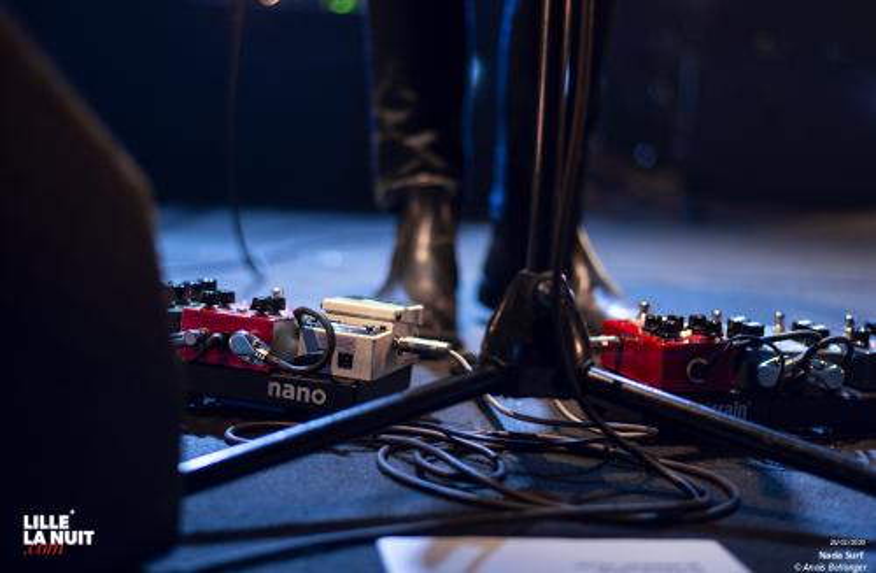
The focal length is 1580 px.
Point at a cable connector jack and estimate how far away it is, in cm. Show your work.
Location: (424, 346)
Edges: (396, 342), (451, 349)
Size in the image = sqrt((451 - 396)**2 + (349 - 342)**2) = 55 px
Physical size ~ 5.4 cm
Depth = focal length * physical size / size in the image = 1580 * 5.4 / 55 = 155.1 cm
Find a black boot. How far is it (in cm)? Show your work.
Location: (426, 260)
Edges: (423, 190), (431, 337)
Size in the image = sqrt((431 - 423)**2 + (337 - 190)**2) = 147 px
Physical size ~ 18.2 cm
Depth = focal length * physical size / size in the image = 1580 * 18.2 / 147 = 195.6 cm
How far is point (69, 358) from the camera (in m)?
1.067
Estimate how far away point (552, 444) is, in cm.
147.1
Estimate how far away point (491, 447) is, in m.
1.472
